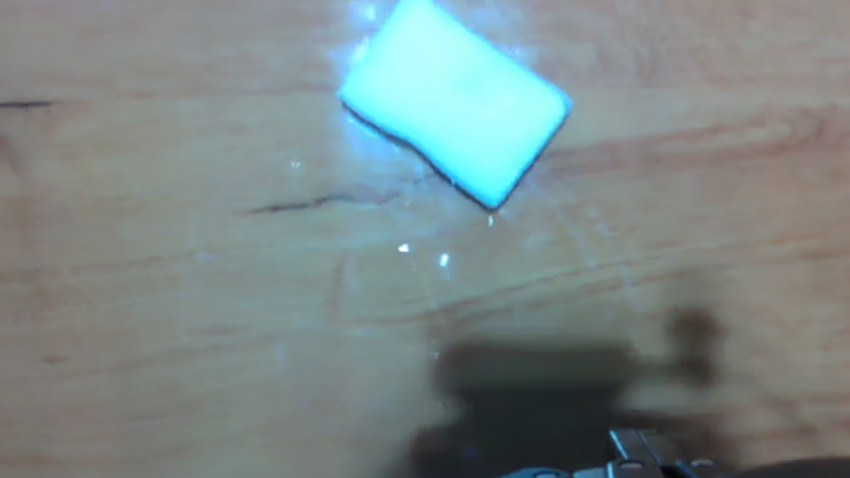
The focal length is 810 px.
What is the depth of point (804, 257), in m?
0.436
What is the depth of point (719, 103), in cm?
42.6
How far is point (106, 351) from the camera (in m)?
0.412
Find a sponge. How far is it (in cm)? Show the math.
Location: (432, 87)
Opposite edges: (371, 40), (535, 157)
Span in the image = sqrt((535 - 371)^2 + (157 - 40)^2) = 201 px
Actual span: about 9.5 cm
Distance = focal length * actual span / span in the image = 810 * 9.5 / 201 = 38.3 cm
